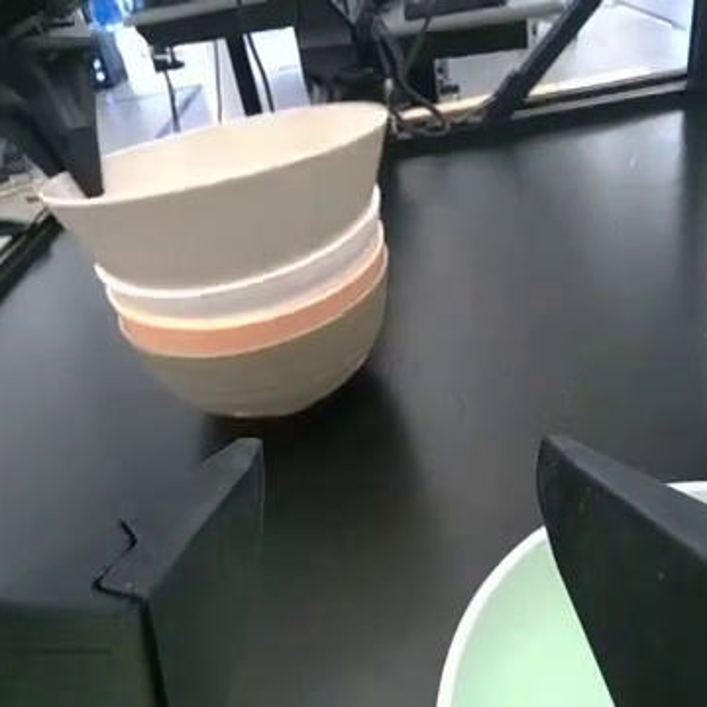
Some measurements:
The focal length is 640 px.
Question: Is the white bowl at pixel [305, 277] still farther away than 30cm along the line the tool tip is pointing?
Answer: No

Question: How far must I translate sideways so my jaws align with the beige bowl at pixel [234, 195]?
Answer: 5.7cm left

Question: How far in the gripper's pointing direction does the beige bowl at pixel [234, 195] lie beyond the fingertips?
Answer: Around 17.1cm

